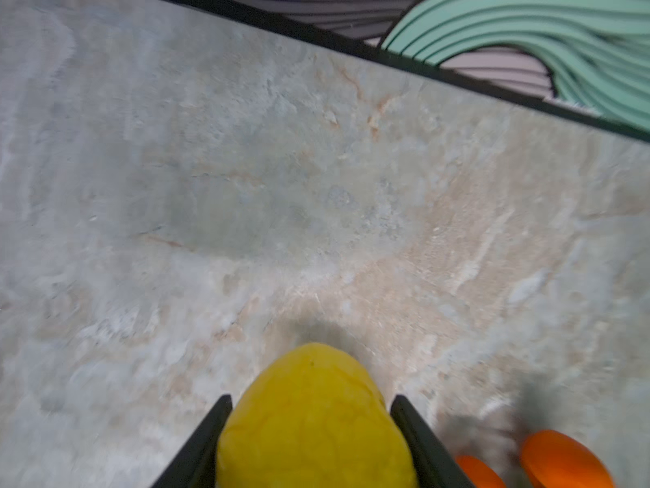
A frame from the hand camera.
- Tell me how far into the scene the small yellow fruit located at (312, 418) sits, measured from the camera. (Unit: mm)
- 62 mm
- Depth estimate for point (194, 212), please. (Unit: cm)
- 16.4 cm
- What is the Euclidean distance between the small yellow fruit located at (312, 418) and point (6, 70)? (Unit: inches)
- 9.4 in
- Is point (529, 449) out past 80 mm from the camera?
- Yep
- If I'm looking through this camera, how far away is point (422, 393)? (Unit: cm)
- 18.5 cm
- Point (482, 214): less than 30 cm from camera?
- Yep
